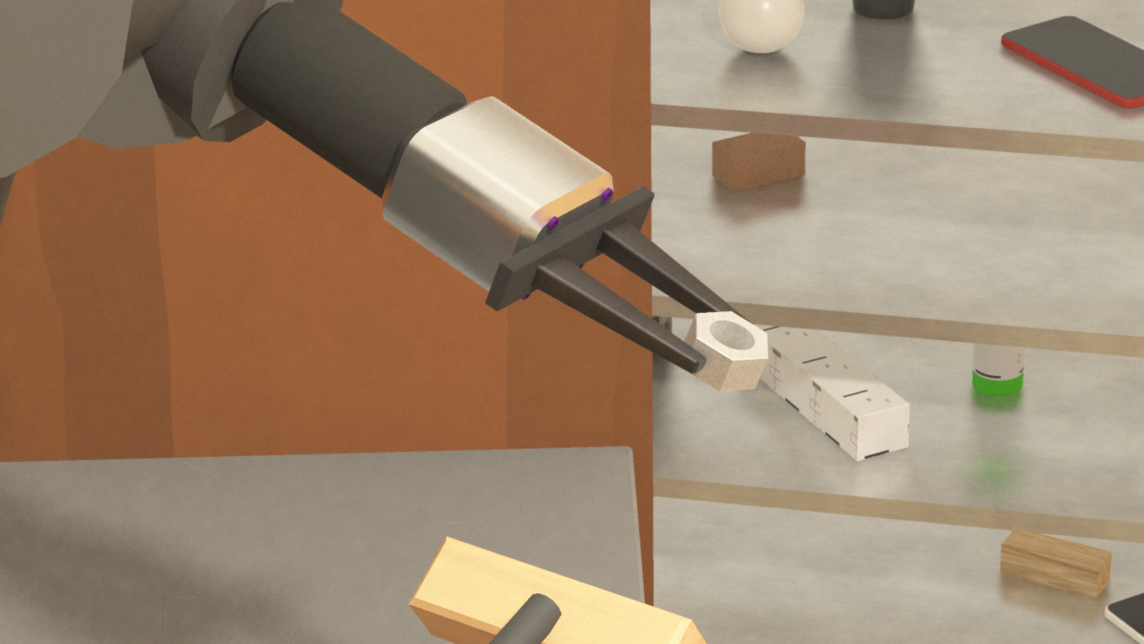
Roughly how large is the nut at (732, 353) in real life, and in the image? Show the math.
Real size ≈ 2.8 cm
Edge pixels: (687, 334), (763, 367)
Size in the image = √((763 − 687)² + (367 − 334)²) = 83 px
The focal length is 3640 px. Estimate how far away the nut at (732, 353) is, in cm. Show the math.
Depth = focal length × real size ÷ size in the image = 3640 × 2.8 ÷ 83 = 122.8 cm
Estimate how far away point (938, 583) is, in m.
3.101
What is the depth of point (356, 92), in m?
1.265
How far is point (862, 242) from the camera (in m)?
2.942
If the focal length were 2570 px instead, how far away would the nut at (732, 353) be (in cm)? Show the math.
Depth = focal length × real size ÷ size in the image = 2570 × 2.8 ÷ 83 = 86.7 cm
